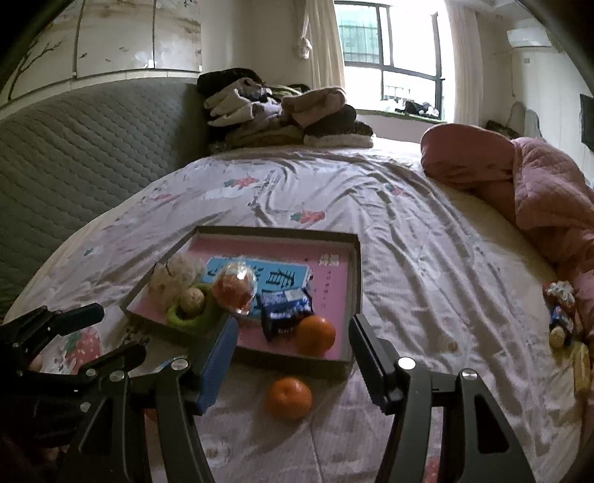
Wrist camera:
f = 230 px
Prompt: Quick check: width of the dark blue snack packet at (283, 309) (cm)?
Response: Roughly 5.5 cm

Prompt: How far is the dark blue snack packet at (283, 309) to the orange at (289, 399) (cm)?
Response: Roughly 9.7 cm

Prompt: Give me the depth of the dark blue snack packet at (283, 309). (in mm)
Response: Roughly 233 mm

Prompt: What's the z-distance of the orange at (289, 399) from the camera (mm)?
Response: Roughly 159 mm

